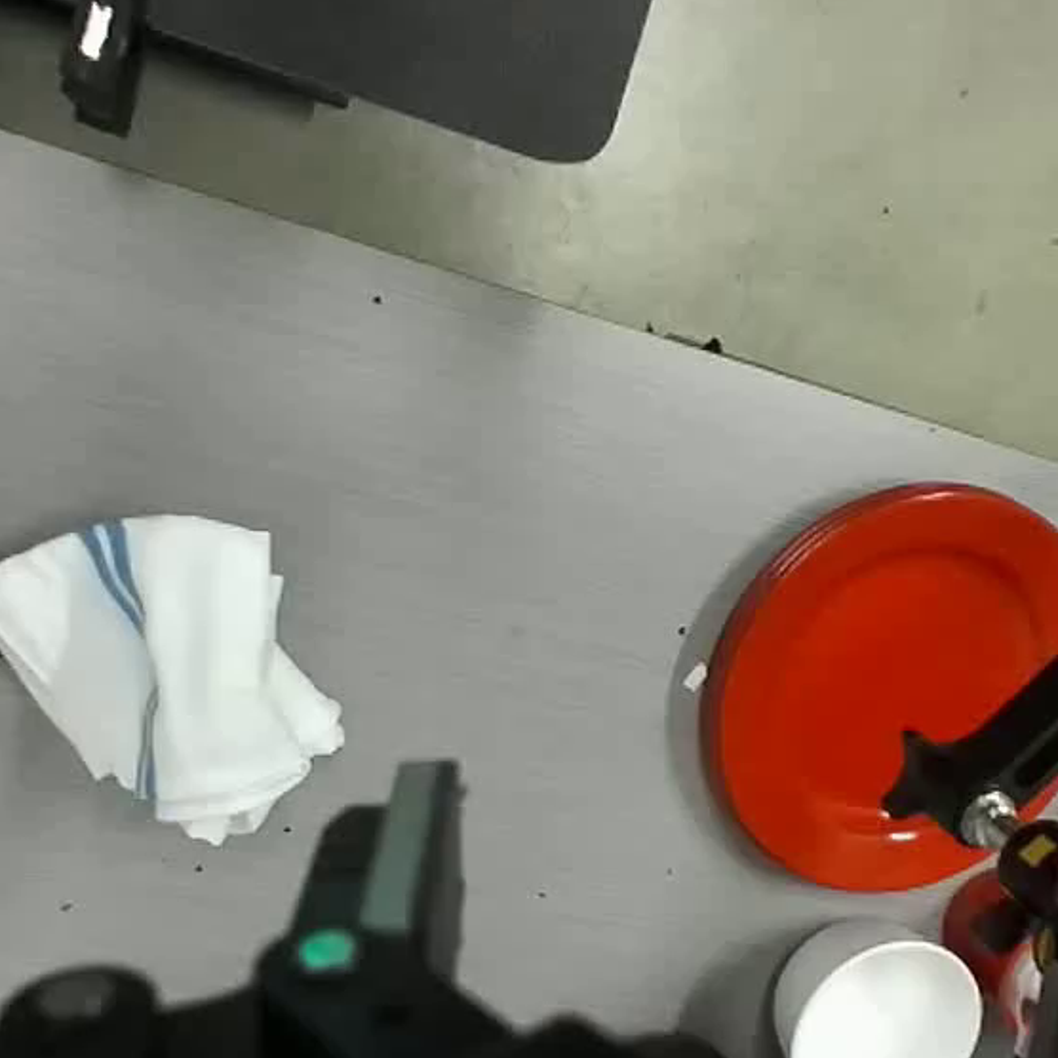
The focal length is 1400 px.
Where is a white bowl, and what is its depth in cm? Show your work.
Location: (878, 1018)
Endpoints: (771, 1018), (980, 1018)
Apparent size = 980 - 771 = 209 px
Actual size ≈ 12.3 cm
Depth = focal length × actual size / apparent size = 1400 × 12.3 / 209 = 82.4 cm
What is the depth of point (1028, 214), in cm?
159.0
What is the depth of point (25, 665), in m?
0.603
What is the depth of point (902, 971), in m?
0.795
